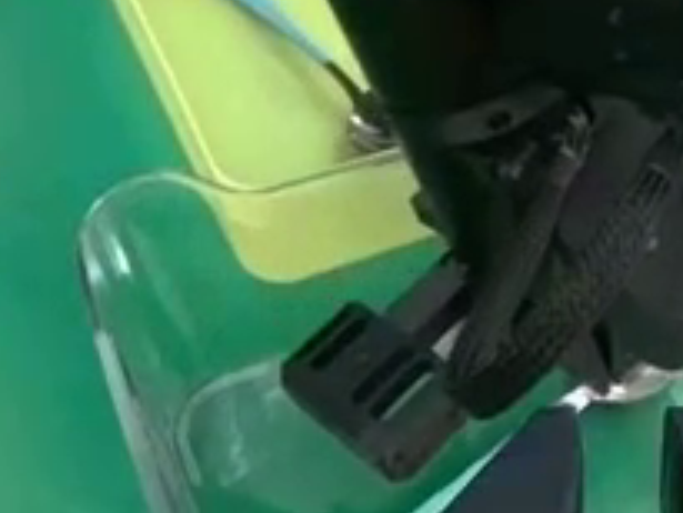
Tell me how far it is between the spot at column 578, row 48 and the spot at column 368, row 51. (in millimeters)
Roughly 55 mm
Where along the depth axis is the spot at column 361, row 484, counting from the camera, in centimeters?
Roughly 40.3 cm
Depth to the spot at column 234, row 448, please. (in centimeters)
Roughly 41.5 cm
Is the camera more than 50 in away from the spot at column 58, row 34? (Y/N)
N
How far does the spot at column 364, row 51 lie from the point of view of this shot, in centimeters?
Roughly 26.8 cm
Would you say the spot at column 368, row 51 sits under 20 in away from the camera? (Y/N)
Y
